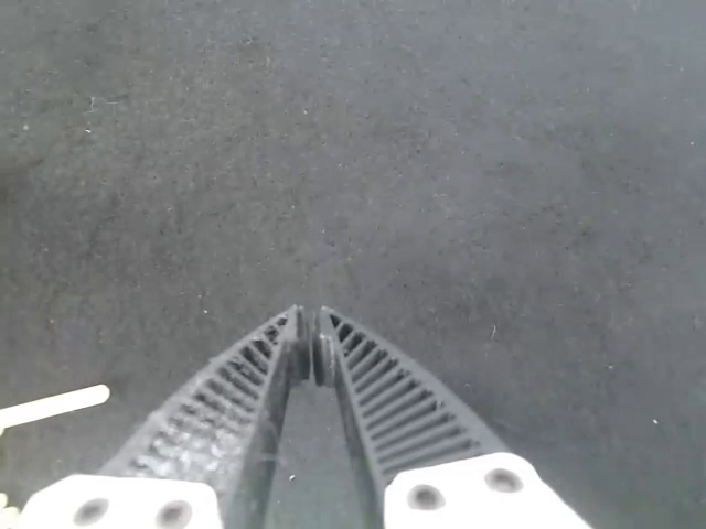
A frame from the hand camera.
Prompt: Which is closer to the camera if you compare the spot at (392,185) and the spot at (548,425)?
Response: spot at (548,425)

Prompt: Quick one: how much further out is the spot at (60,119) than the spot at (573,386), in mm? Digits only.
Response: 40

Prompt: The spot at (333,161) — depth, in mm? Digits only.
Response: 192

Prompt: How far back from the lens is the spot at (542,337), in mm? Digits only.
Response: 168

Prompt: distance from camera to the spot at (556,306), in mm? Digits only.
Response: 172

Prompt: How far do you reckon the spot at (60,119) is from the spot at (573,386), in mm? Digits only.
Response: 219

